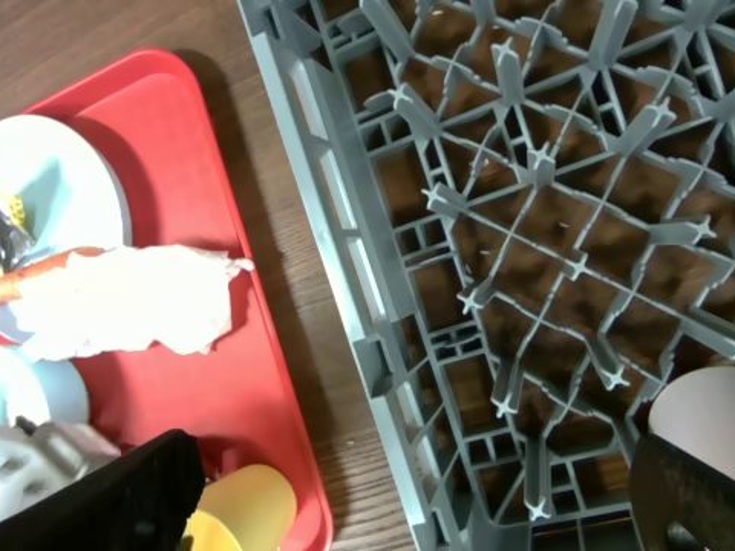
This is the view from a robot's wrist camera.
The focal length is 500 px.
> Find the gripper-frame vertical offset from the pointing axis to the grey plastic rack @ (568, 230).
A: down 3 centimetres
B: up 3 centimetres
A
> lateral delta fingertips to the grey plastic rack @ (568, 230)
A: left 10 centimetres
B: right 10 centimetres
B
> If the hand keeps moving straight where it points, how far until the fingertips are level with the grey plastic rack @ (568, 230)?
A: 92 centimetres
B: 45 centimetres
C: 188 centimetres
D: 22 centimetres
D
